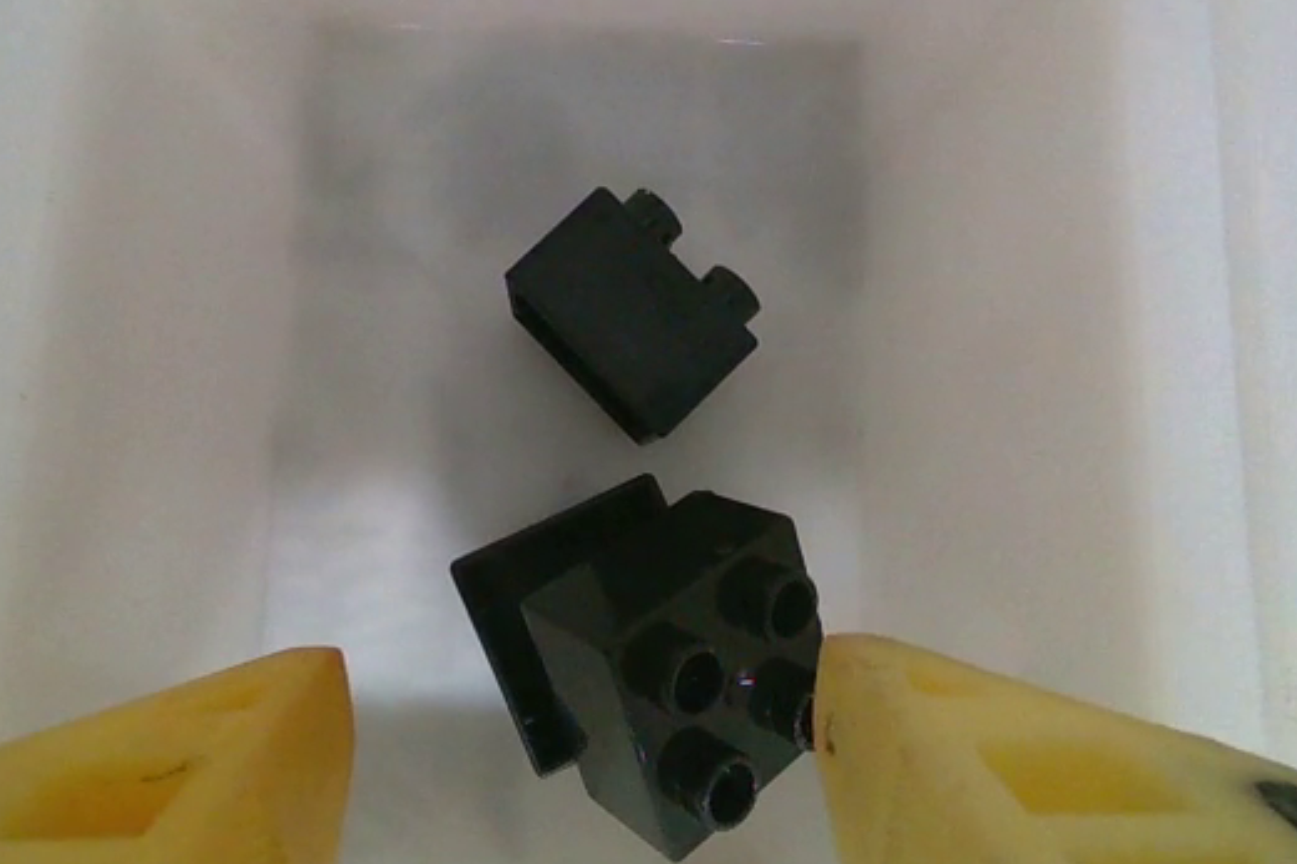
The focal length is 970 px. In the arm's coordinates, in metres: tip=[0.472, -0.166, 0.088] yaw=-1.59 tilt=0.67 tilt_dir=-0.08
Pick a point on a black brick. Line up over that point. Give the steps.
Black brick: pixel (663, 663)
Spot straight below the gripper: (576, 666)
Gap right in the image ≈ 0.010 m
Gap up in the image ≈ 0.000 m
Image right, in the arm's axes = (cos(yaw), sin(yaw)) = (cos(-1.59), sin(-1.59)) = (-0.019, -1.000)
Image up, in the arm's axes = (-sin(yaw), cos(yaw)) = (1.000, -0.019)
Move = gap right · image right + gap up · image up = 0.010 · (-0.019, -1.000) + 0.000 · (1.000, -0.019) = (0.000, -0.010) m
Goal = tip + move = (0.472, -0.166) + (0.000, -0.010) = (0.472, -0.176) m
Distance to move = √(0.000² + (-0.010)²) = 0.010 m
Lined up before the move (within 0.02 m)? 0.010 < 0.02, so yes
